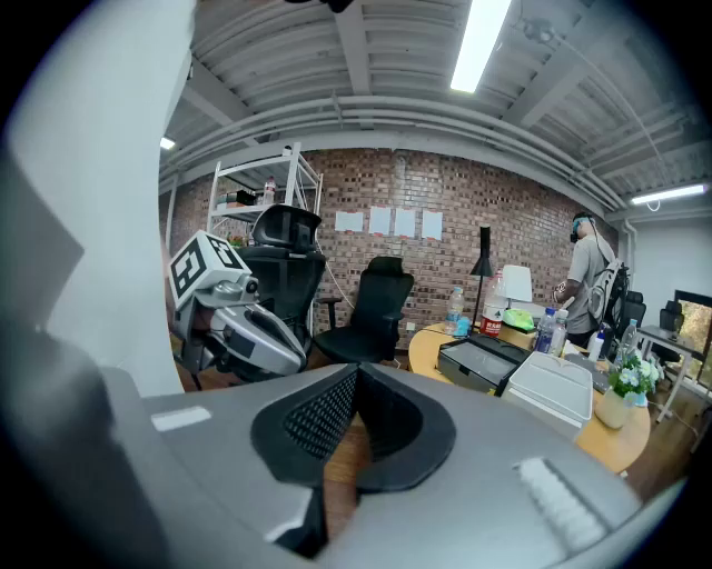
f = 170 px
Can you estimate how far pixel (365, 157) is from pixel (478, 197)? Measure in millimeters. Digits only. 1258
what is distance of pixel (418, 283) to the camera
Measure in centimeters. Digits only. 165.3
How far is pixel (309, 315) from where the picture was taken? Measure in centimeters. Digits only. 182.3
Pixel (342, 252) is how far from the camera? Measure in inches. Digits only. 67.6
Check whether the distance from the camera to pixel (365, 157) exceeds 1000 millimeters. yes
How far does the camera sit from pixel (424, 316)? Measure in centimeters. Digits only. 168.1
